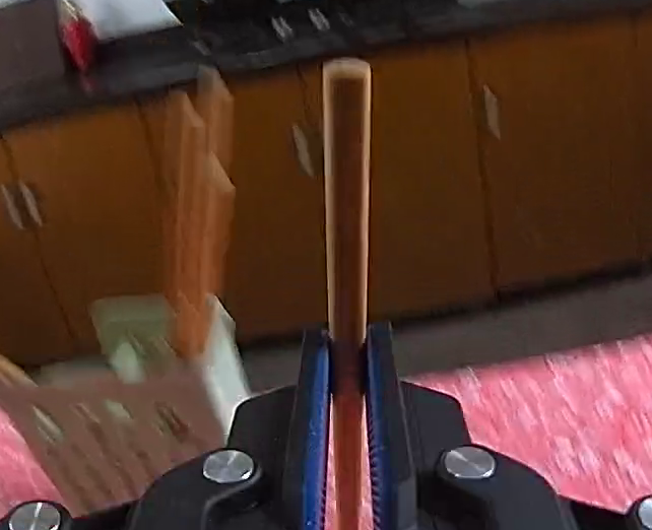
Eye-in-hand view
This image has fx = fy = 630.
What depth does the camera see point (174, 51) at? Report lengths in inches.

Somewhere near 65.0in.

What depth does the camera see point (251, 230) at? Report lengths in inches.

Somewhere near 58.4in.

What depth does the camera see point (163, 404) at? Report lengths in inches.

Somewhere near 11.6in.

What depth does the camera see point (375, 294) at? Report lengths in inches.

Somewhere near 61.7in.

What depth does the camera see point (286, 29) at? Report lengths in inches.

Somewhere near 57.3in.

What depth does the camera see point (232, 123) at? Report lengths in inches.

Somewhere near 53.7in.

